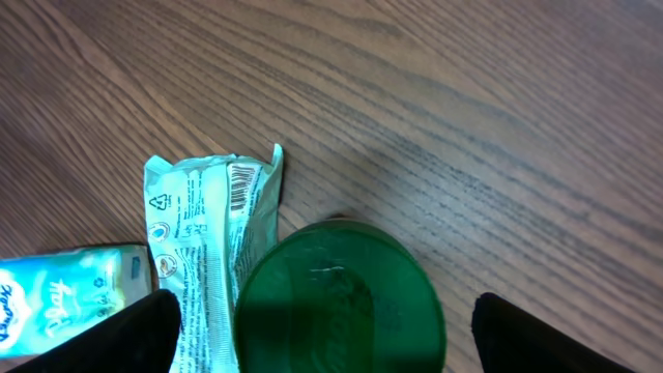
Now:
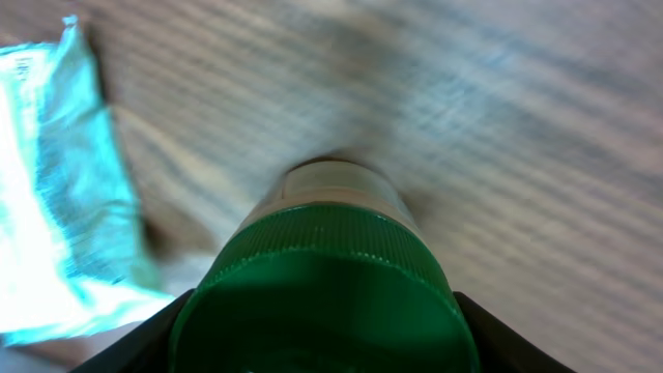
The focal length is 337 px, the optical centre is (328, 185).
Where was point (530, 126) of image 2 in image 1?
[610, 267]
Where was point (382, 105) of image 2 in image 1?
[495, 235]
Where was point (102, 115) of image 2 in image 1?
[275, 213]
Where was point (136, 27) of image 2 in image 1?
[316, 155]
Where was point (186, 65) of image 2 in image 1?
[348, 186]
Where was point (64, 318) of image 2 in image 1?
out of view
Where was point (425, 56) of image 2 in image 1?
[529, 205]
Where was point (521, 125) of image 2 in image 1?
[603, 265]
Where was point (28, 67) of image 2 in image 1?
[249, 175]
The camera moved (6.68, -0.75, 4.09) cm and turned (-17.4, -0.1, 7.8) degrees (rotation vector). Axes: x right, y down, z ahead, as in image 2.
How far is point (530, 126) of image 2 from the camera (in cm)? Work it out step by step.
Match in image 1: (610, 267)
Lens distortion: small
Corrected for the turn = (610, 267) rotated by (17.4, 0.1, -7.8) degrees = (610, 125)
Parallax in x = 610 − 530 = 80 px
Pixels from centre = 610 − 328 = 282 px
Depth = (focal length × move right − pixels from centre × move ahead) ÷ parallax = (337 × 6.68 − 282 × 4.09) ÷ 80 = (2251.16 − 1153.38) ÷ 80 = 1097.78 ÷ 80 = 13.7 cm
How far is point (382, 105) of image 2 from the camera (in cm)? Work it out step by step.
Match in image 1: (495, 235)
Lens distortion: small
Corrected for the turn = (495, 235) rotated by (17.4, 0.1, -7.8) degrees = (496, 109)
Parallax in x = 496 − 382 = 114 px
Pixels from centre = 496 − 328 = 168 px
Depth = (focal length × move right − pixels from centre × move ahead) ÷ parallax = (337 × 6.68 − 168 × 4.09) ÷ 114 = (2251.16 − 687.12) ÷ 114 = 1564.04 ÷ 114 = 13.7 cm
